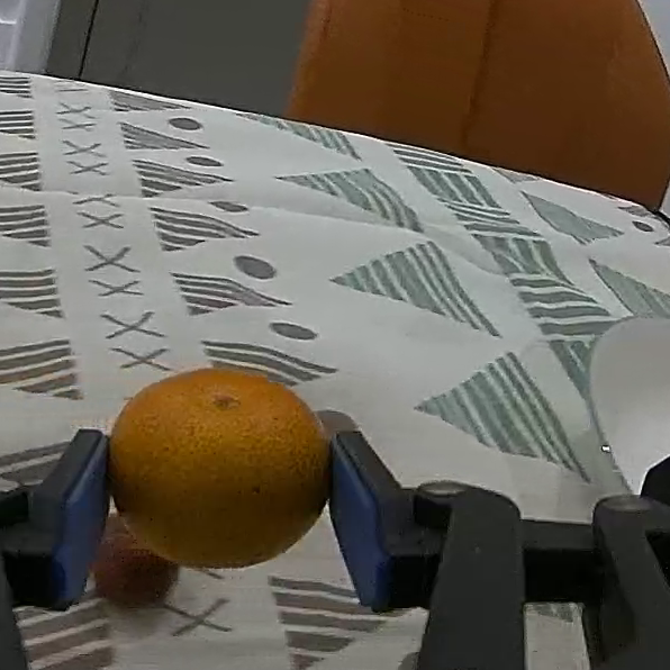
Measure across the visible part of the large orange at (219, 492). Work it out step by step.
Actual size ~ 3.4 cm
Edge pixels: (219, 370), (219, 567)
Size in pixels = 567 - 370 = 197 px
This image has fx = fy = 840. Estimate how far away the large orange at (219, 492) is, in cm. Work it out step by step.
Depth = focal length * actual size / size in pixels = 840 * 3.4 / 197 = 14.5 cm
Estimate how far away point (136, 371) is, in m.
0.28
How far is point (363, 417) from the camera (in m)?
0.29
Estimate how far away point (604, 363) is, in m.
0.31
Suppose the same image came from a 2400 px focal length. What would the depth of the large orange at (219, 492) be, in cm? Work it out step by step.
Depth = focal length * actual size / size in pixels = 2400 * 3.4 / 197 = 41.4 cm
